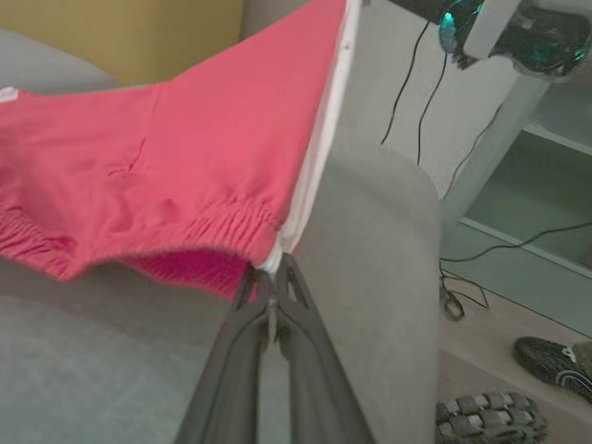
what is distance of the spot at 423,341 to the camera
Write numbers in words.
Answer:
Twenty-one centimetres
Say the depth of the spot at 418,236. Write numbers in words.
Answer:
Thirty-two centimetres
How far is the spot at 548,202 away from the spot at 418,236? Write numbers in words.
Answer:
Ninety-four centimetres
